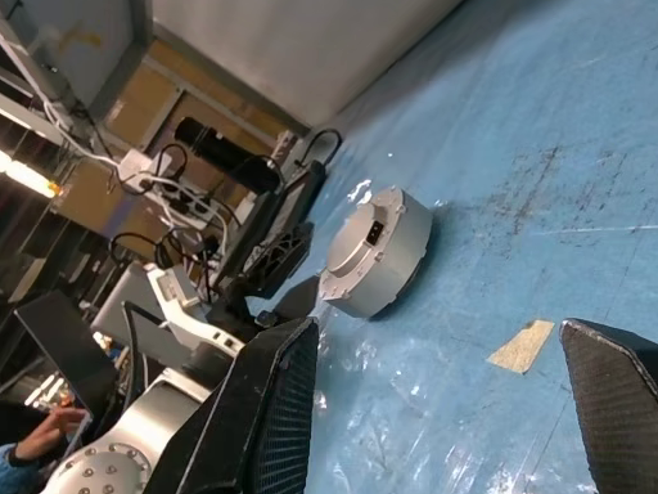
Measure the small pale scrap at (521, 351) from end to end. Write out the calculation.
True span: about 2.8 cm
Opposite edges: (503, 367), (554, 324)
Span in pixels = sqrt((554 - 503)^2 + (367 - 324)^2) = 67 px
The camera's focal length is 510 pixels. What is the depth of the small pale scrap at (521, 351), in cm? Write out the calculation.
Depth = focal length * true span / span in pixels = 510 * 2.8 / 67 = 21.3 cm
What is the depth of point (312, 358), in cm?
9.9
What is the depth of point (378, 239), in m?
0.317
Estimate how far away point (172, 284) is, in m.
0.315
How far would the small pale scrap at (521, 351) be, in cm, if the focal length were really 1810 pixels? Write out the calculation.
Depth = focal length * true span / span in pixels = 1810 * 2.8 / 67 = 75.6 cm
